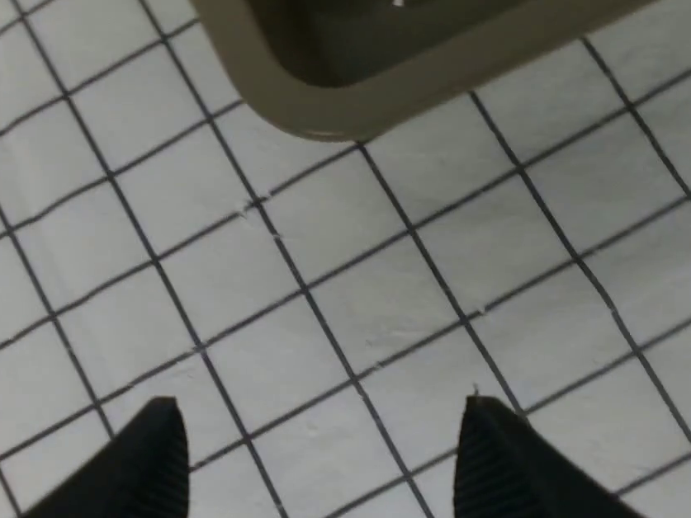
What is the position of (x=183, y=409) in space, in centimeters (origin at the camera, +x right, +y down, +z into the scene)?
(-6.3, 5.9, 28.8)

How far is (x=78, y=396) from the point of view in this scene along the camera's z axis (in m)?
0.292

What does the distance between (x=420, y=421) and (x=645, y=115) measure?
0.145m

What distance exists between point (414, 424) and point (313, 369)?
0.043 meters

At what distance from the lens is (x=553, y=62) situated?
0.298 m

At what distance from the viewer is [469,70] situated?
0.678 ft

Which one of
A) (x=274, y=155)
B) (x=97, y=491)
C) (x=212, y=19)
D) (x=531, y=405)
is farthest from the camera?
(x=274, y=155)

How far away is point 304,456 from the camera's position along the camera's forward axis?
28.3cm

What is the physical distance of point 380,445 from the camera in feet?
0.923

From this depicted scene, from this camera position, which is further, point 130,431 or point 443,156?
point 443,156

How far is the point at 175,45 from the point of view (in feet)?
1.015

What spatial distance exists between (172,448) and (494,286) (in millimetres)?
203

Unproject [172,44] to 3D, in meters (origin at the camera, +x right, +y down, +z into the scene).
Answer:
(-0.072, -0.089, 0.309)

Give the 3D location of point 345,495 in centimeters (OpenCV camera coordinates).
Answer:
(0.0, 8.9, 27.9)

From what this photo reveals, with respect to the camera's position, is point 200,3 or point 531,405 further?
point 531,405

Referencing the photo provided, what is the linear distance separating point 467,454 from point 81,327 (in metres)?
0.221

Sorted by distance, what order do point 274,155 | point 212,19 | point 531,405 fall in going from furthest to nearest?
point 274,155, point 531,405, point 212,19

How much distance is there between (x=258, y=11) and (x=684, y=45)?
0.170 m

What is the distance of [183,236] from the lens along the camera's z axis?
29.8cm

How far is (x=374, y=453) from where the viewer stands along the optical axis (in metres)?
0.281

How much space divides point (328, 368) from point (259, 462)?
4.5cm

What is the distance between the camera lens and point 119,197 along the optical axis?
30.3cm

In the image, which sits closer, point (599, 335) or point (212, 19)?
point (212, 19)
